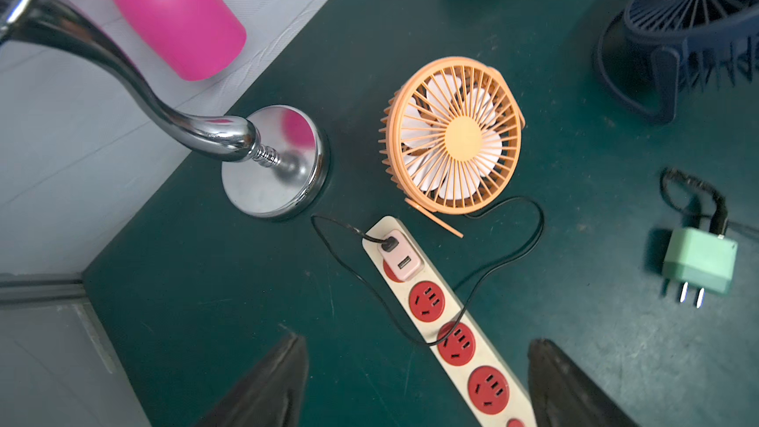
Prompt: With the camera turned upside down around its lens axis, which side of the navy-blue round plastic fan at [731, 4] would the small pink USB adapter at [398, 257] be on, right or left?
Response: right

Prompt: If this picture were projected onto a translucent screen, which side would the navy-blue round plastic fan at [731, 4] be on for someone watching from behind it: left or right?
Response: left

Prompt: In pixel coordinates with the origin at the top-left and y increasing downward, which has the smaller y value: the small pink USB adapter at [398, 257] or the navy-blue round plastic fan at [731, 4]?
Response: the navy-blue round plastic fan

